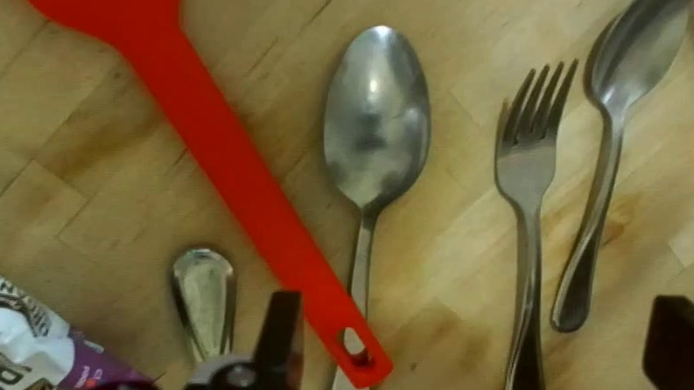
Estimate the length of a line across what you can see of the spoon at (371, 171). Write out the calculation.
Actual size ~ 3.4 cm
Endpoints: (330, 171), (420, 171)
Size in pixels = 420 - 330 = 90 px
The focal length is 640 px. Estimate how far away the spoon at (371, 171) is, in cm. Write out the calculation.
Distance from the camera = focal length * actual size / size in pixels = 640 * 3.4 / 90 = 24.2 cm
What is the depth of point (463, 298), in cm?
29.6
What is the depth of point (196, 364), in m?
0.275
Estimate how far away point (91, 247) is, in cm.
24.1
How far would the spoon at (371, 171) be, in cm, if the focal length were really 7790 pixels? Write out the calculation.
Distance from the camera = focal length * actual size / size in pixels = 7790 * 3.4 / 90 = 294.3 cm
